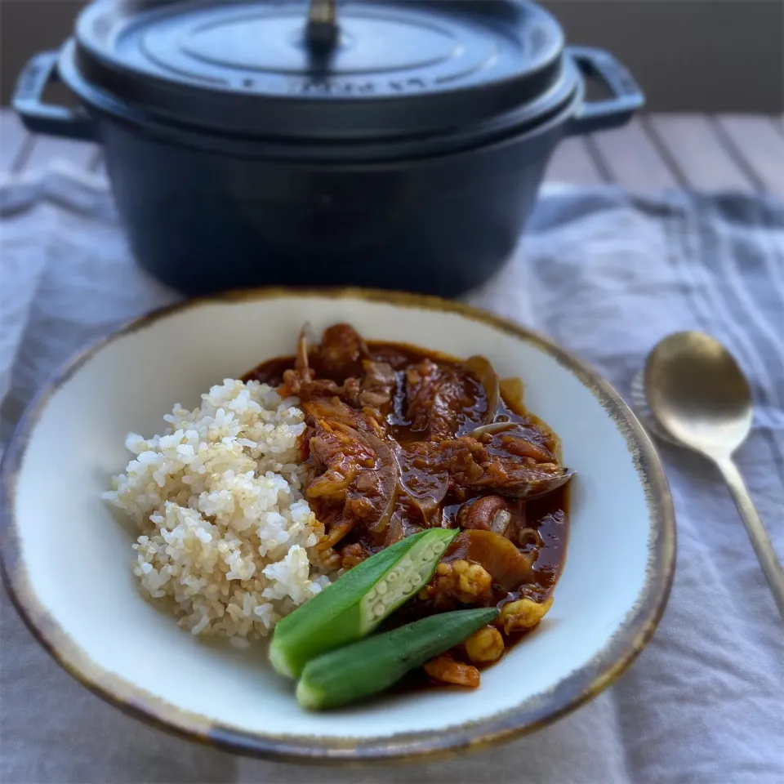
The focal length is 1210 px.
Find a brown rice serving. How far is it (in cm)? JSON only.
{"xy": [224, 511], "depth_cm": 41.4}
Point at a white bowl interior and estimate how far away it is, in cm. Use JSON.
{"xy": [244, 678], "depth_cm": 38.7}
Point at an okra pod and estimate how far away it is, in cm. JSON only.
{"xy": [385, 658], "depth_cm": 37.8}
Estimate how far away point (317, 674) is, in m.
0.373
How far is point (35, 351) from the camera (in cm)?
54.4
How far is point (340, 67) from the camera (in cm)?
49.0
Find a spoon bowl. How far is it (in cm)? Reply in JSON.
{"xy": [699, 394], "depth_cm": 52.3}
